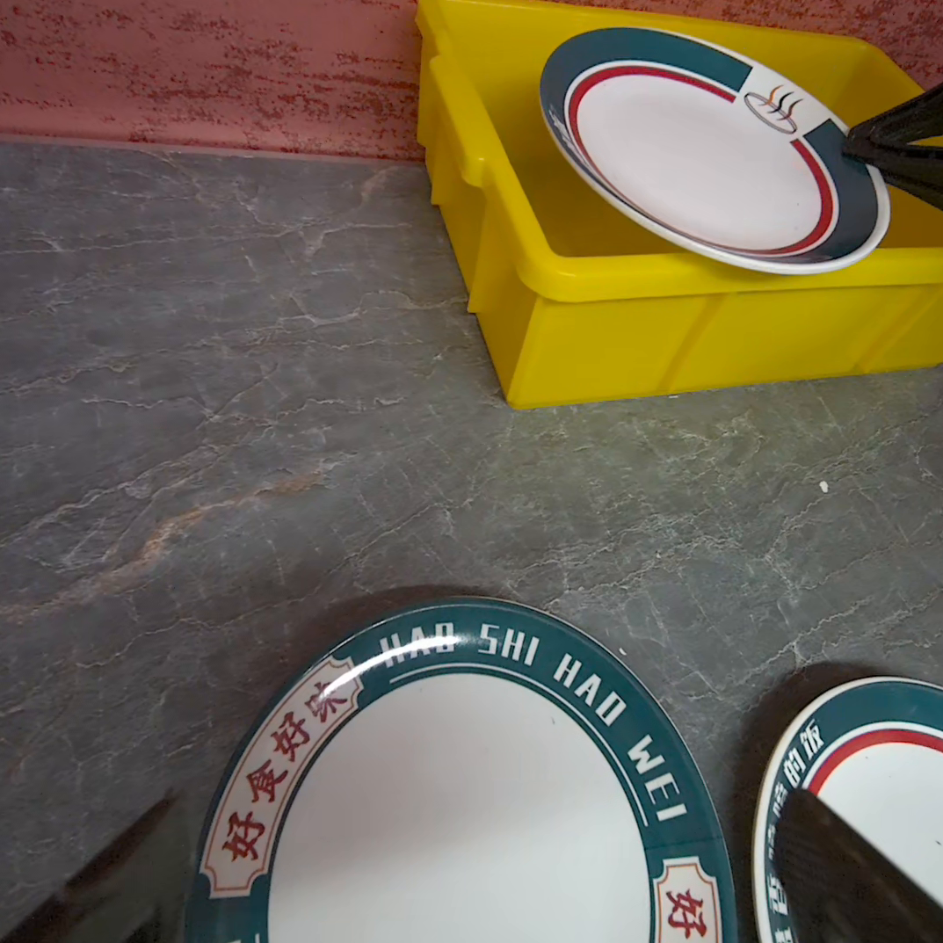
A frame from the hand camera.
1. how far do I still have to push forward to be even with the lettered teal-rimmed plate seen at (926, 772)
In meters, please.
0.116 meters
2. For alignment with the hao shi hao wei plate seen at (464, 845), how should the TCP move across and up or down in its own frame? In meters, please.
left 0.007 meters, then down 0.116 meters
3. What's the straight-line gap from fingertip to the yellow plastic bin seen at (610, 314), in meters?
0.232 meters
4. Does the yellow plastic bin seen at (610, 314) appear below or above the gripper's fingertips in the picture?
above
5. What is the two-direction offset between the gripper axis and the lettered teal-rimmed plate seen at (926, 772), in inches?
right 7.6 inches, then down 5.2 inches
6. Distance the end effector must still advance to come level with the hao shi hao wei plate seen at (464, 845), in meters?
0.074 meters
